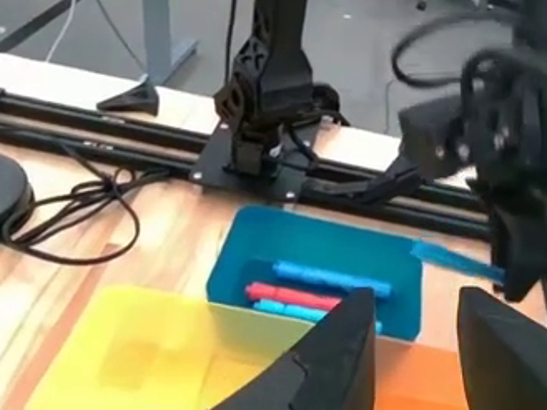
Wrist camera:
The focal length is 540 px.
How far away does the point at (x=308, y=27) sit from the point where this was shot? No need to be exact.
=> About 304 cm.
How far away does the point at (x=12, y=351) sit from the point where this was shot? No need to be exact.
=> About 49 cm.
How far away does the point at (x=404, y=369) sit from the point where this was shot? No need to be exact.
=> About 45 cm.
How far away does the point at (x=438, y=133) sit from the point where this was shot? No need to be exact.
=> About 26 cm.
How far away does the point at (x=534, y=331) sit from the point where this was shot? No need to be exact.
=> About 8 cm.
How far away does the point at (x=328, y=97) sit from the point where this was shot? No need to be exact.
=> About 78 cm.
